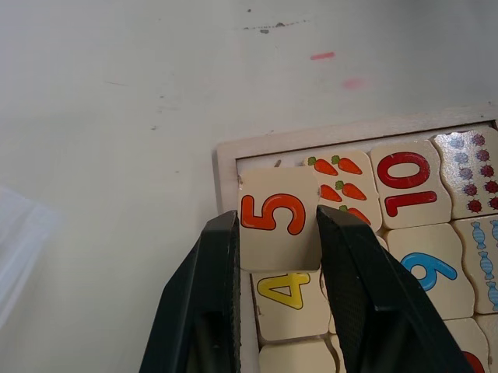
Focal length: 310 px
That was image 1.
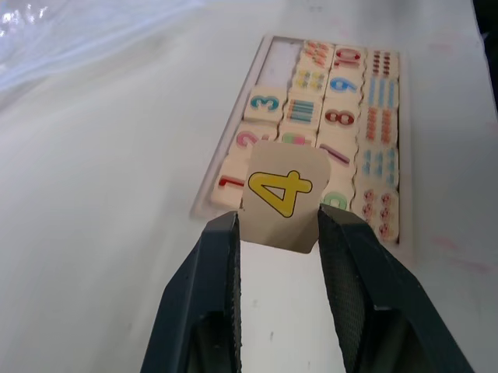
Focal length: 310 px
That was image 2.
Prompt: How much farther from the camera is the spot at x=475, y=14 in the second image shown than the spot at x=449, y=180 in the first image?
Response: 207 millimeters

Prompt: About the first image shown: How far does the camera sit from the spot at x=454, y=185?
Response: 124 millimeters

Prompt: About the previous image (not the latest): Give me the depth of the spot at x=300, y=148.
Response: 137 millimeters

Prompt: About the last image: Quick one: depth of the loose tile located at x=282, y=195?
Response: 100 millimeters

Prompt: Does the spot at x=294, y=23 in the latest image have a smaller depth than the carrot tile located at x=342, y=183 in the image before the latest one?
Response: no

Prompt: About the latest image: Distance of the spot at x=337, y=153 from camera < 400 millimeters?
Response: yes

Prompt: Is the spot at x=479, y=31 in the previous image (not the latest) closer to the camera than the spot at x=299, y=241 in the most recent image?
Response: no

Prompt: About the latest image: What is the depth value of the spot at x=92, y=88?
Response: 257 millimeters

